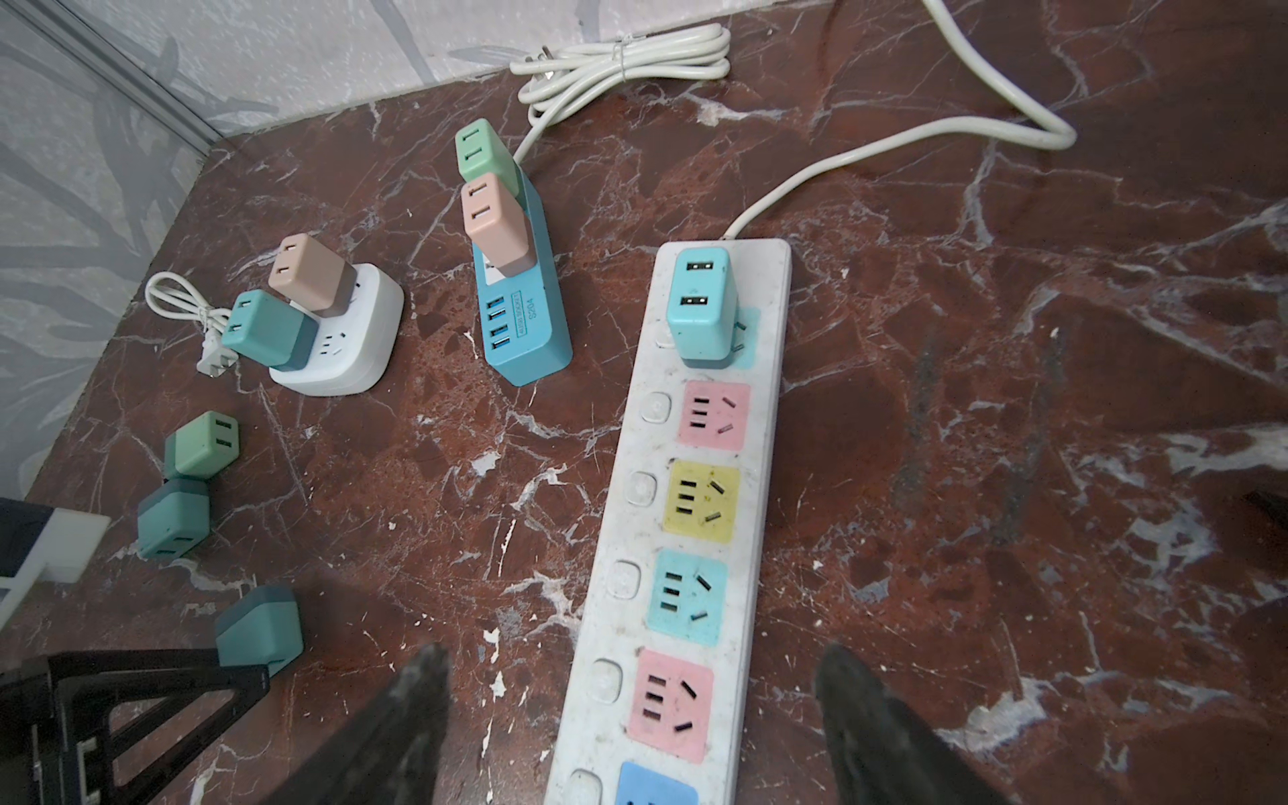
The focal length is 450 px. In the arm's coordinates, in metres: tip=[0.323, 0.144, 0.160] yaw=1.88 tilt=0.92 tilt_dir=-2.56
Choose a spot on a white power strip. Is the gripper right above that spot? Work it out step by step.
White power strip: pixel (655, 700)
Spot straight below the gripper: (713, 636)
Gap right in the picture ≈ -0.029 m
Gap up in the picture ≈ -0.024 m
Picture right, in the arm's axes = (cos(yaw), sin(yaw)) = (cos(1.88), sin(1.88)) = (-0.304, 0.953)
Picture up, in the arm's axes = (-sin(yaw), cos(yaw)) = (-0.953, -0.304)
Move = gap right · picture right + gap up · picture up = -0.029 · (-0.304, 0.953) + (-0.024) · (-0.953, -0.304) = (0.032, -0.020) m
Target = tip + move = (0.323, 0.144) + (0.032, -0.020) = (0.355, 0.124) m
Distance to move = √(0.032² + (-0.020)²) = 0.038 m
Lined up (within 0.02 m)? 0.038 ≥ 0.02, so no
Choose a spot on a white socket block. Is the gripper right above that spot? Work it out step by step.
White socket block: pixel (592, 750)
Spot straight below the gripper: (713, 636)
Gap right in the picture ≈ -0.058 m
Gap up in the picture ≈ -0.043 m
Picture right, in the arm's axes = (cos(yaw), sin(yaw)) = (cos(1.88), sin(1.88)) = (-0.304, 0.953)
Picture up, in the arm's axes = (-sin(yaw), cos(yaw)) = (-0.953, -0.304)
Move = gap right · picture right + gap up · picture up = -0.058 · (-0.304, 0.953) + (-0.043) · (-0.953, -0.304) = (0.059, -0.042) m
Target = tip + move = (0.323, 0.144) + (0.059, -0.042) = (0.382, 0.102) m
Distance to move = √(0.059² + (-0.042)²) = 0.072 m
Lined up (within 0.02 m)? 0.072 ≥ 0.02, so no
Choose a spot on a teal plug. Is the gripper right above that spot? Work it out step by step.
Teal plug: pixel (270, 333)
Spot straight below the gripper: (713, 636)
Gap right in the picture ≈ -0.296 m
Gap up in the picture ≈ 0.182 m
Picture right, in the arm's axes = (cos(yaw), sin(yaw)) = (cos(1.88), sin(1.88)) = (-0.304, 0.953)
Picture up, in the arm's axes = (-sin(yaw), cos(yaw)) = (-0.953, -0.304)
Move = gap right · picture right + gap up · picture up = -0.296 · (-0.304, 0.953) + 0.182 · (-0.953, -0.304) = (-0.083, -0.337) m
Target = tip + move = (0.323, 0.144) + (-0.083, -0.337) = (0.240, -0.193) m
Distance to move = √((-0.083)² + (-0.337)²) = 0.347 m
Lined up (within 0.02 m)? 0.347 ≥ 0.02, so no
